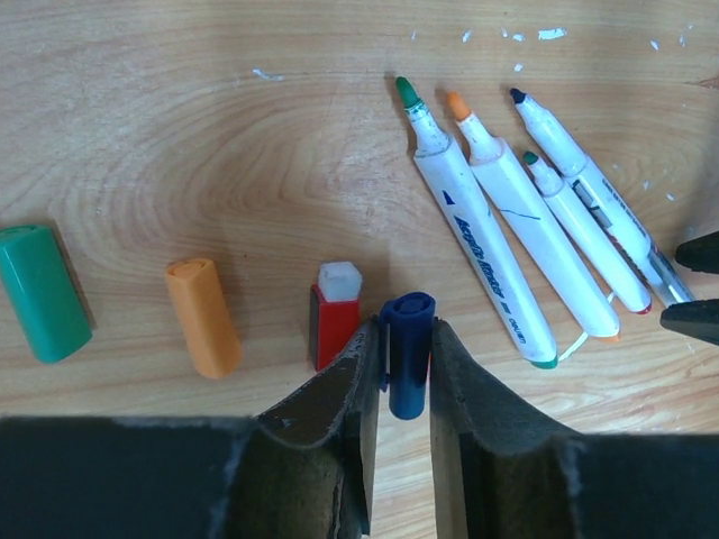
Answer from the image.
Q1. Could you estimate how far the pen at <439, 160> is from the camera? In centimetres, please.
A1. Estimated at 13 cm.

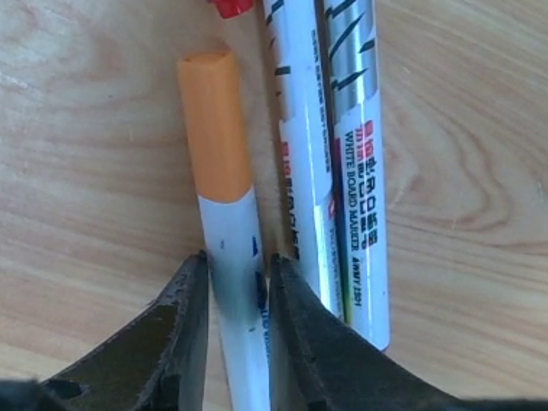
Q2. Could you estimate how far the orange cap at <206, 68> is from the camera? In centimetres, please.
A2. Estimated at 12 cm.

